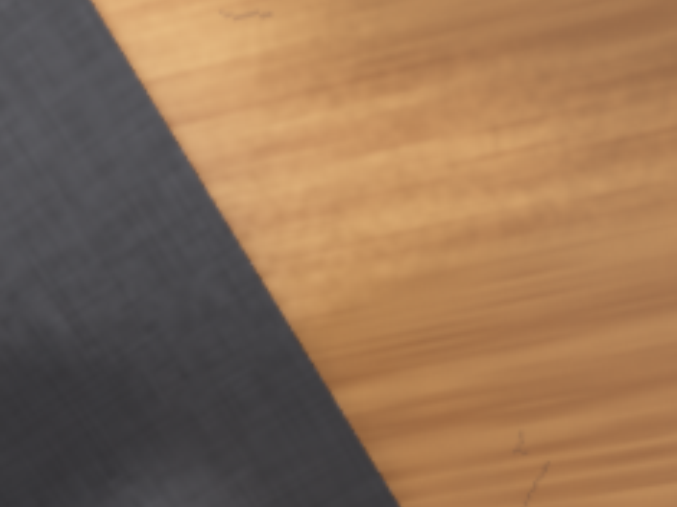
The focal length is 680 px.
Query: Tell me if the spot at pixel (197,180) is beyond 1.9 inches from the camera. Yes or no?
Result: yes
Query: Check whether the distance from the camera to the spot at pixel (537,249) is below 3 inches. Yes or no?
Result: no
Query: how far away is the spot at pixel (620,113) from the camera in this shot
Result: 4.3 inches
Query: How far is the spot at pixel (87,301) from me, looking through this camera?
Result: 4.1 inches
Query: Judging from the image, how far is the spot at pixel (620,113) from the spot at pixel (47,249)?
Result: 3.5 inches
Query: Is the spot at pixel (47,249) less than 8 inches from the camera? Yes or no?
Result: yes
